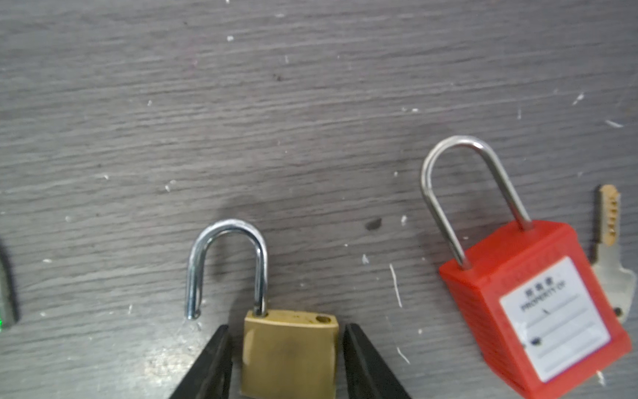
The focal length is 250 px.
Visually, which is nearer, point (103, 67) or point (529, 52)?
point (103, 67)

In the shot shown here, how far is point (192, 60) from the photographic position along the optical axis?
0.092 m

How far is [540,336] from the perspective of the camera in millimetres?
91

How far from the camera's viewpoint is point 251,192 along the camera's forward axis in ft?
0.315

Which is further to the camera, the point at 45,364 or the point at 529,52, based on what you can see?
the point at 529,52

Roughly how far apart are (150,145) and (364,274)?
0.320ft

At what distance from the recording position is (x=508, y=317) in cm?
9.0

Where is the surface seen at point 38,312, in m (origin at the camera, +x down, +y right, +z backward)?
(0.041, -0.109, -0.084)

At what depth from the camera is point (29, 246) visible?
0.083 meters

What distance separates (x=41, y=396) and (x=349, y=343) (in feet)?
0.398

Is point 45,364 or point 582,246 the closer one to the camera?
point 45,364

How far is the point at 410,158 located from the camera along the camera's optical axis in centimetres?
10.5

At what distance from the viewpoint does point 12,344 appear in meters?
0.083

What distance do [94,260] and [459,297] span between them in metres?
0.142

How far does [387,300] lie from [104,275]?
113 millimetres

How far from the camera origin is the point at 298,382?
0.089m

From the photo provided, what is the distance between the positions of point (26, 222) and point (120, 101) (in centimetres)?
5.7

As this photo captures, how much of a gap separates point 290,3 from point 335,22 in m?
0.019

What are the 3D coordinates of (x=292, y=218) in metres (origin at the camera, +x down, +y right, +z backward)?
(0.007, -0.011, -0.099)

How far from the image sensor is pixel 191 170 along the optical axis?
0.303ft

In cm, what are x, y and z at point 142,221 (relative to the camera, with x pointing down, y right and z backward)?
(0.8, -7.0, -9.0)
